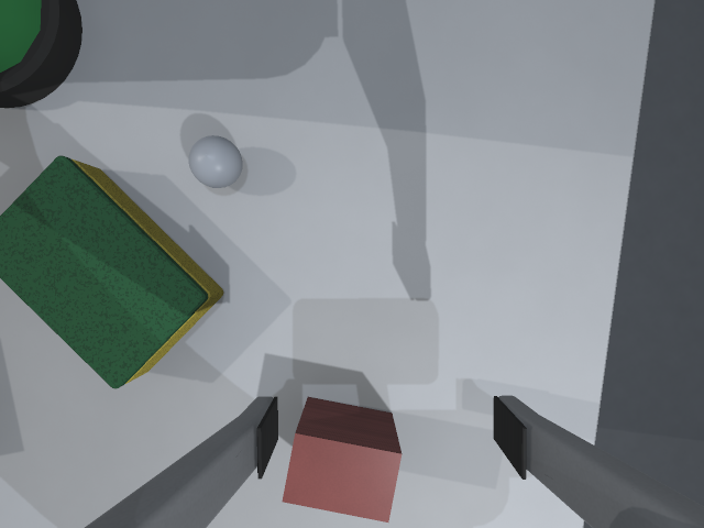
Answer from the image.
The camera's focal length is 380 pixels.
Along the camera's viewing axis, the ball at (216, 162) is 0.194 m out.
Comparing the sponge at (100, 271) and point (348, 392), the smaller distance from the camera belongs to the sponge at (100, 271).
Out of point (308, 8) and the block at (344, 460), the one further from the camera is point (308, 8).
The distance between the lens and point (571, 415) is 0.221 m.
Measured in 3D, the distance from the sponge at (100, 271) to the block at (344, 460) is 0.152 m.
